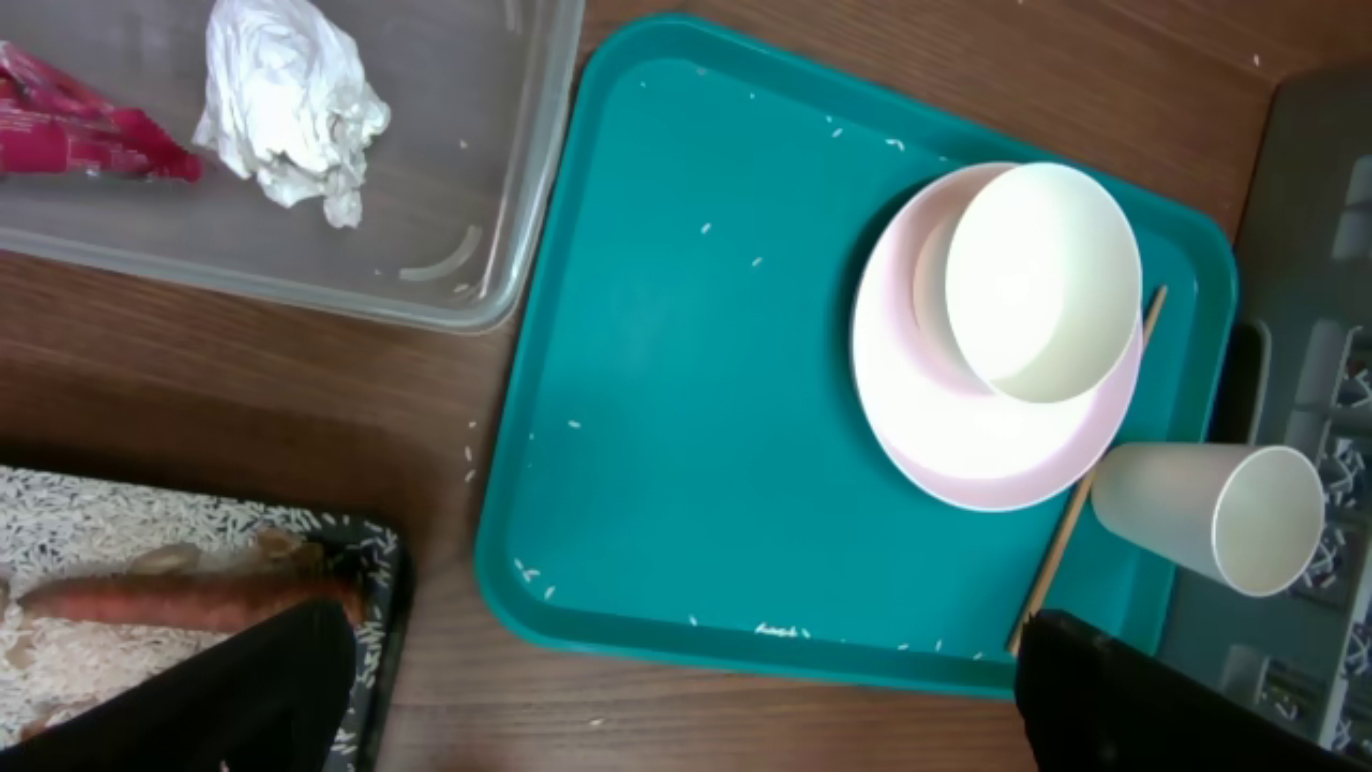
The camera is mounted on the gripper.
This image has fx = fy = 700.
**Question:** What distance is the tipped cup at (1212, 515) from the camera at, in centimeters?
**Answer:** approx. 33.5 centimeters

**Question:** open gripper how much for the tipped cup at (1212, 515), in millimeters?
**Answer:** approx. 67 millimeters

